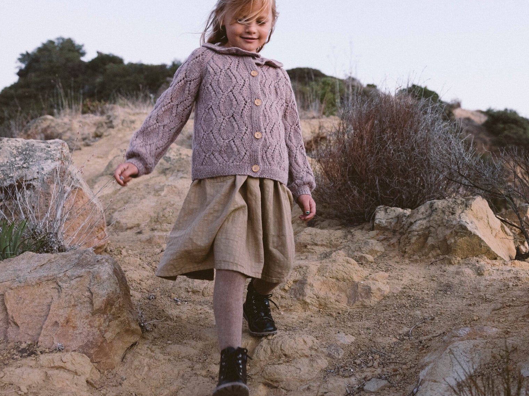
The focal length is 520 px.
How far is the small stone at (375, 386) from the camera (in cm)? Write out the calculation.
Edge pixels: (365, 384), (390, 386)
True span ~ 10.3 cm
Span in the image = sqrt((390 - 365)**2 + (386 - 384)**2) = 25 px
Depth = focal length * true span / span in the image = 520 * 10.3 / 25 = 214.2 cm
